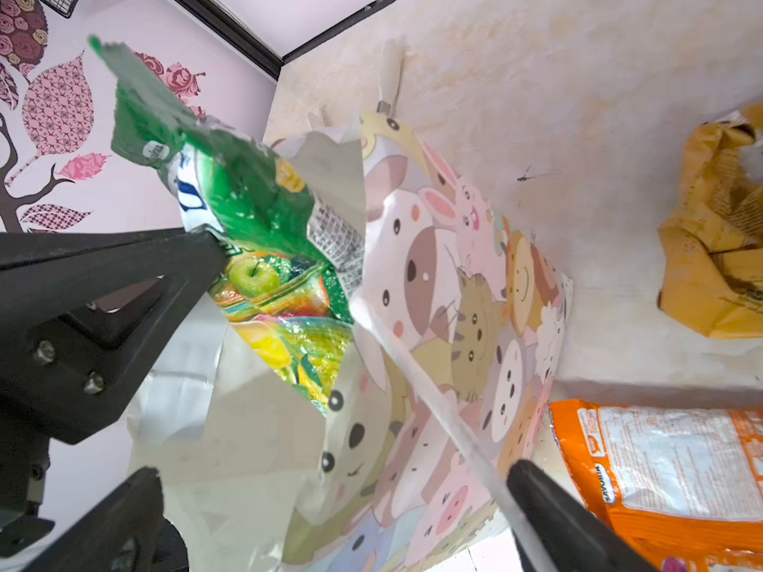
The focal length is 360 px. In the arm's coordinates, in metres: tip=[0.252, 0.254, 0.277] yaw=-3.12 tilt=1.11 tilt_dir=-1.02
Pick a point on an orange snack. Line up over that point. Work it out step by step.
Orange snack: pixel (719, 473)
Going straight down, the gripper lands at: (354, 479)
Error right in the image ≈ 0.072 m
Error up in the image ≈ -0.006 m
Image right, in the arm's axes = (cos(yaw), sin(yaw)) = (cos(-3.12), sin(-3.12)) = (-1.000, -0.022)
Image up, in the arm's axes = (-sin(yaw), cos(yaw)) = (0.022, -1.000)
Move = error right · image right + error up · image up = 0.072 · (-1.000, -0.022) + (-0.006) · (0.022, -1.000) = (-0.072, 0.004) m
Goal = tip + move = (0.252, 0.254) + (-0.072, 0.004) = (0.180, 0.258) m
Distance to move = √((-0.072)² + 0.004²) = 0.072 m
Lined up before moving (within 0.02 m)? 0.072 ≥ 0.02, so no
